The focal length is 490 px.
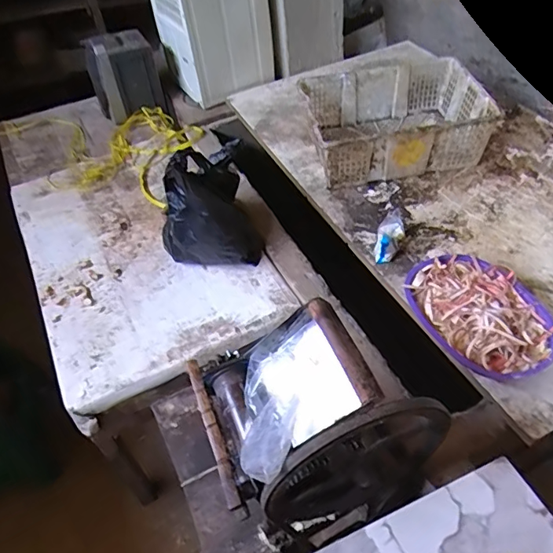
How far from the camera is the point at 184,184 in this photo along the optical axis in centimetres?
107.3

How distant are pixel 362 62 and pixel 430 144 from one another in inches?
28.80

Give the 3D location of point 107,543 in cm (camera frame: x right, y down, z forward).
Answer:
(-46.8, 73.7, 134.3)

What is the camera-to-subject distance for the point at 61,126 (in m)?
1.806

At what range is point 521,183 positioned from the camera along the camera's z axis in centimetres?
129.0

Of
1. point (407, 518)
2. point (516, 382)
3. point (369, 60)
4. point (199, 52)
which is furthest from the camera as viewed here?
point (369, 60)

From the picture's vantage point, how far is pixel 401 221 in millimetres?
1160

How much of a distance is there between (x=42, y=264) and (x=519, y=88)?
153.6 cm

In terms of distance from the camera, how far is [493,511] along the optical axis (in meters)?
0.570

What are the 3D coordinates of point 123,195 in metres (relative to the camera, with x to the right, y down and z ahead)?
(-0.458, -0.241, 1.454)

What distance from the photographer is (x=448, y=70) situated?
1.444m

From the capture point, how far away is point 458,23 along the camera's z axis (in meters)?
1.650

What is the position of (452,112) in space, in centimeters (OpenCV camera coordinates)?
(52.8, -49.3, 146.1)

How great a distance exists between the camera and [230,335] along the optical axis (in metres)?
1.065

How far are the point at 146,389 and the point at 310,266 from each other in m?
0.468

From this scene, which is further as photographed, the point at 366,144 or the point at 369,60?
the point at 369,60

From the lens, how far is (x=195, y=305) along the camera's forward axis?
1.137 metres

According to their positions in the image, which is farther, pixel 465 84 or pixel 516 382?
pixel 465 84

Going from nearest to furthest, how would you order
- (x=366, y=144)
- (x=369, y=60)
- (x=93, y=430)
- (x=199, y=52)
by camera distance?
(x=93, y=430) < (x=366, y=144) < (x=199, y=52) < (x=369, y=60)

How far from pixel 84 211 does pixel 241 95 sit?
0.723m

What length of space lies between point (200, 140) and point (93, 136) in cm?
43.4

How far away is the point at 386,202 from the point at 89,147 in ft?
3.576
